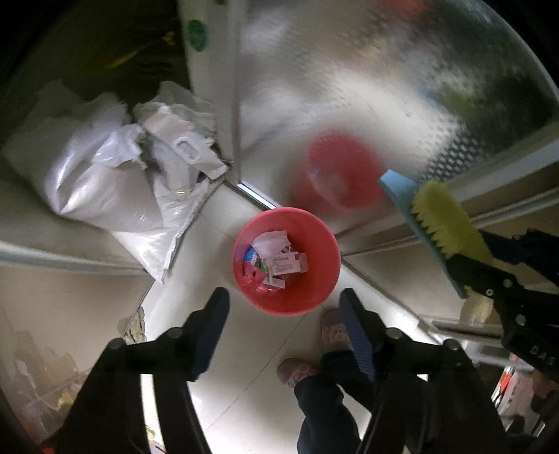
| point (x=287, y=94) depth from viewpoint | 21.8 cm |
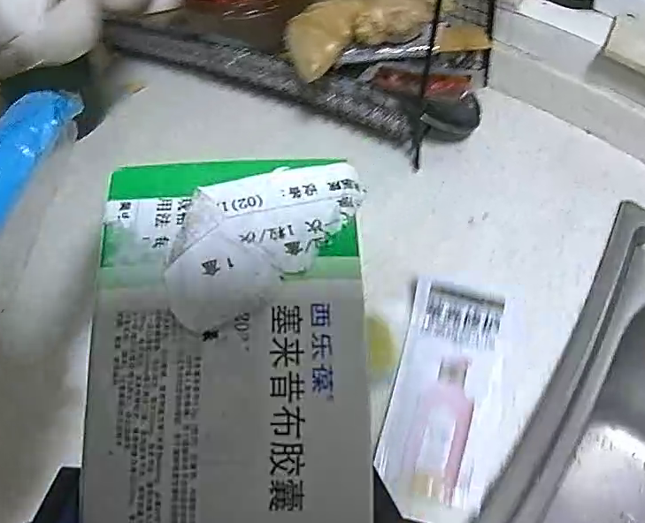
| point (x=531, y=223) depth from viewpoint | 35.0 cm |
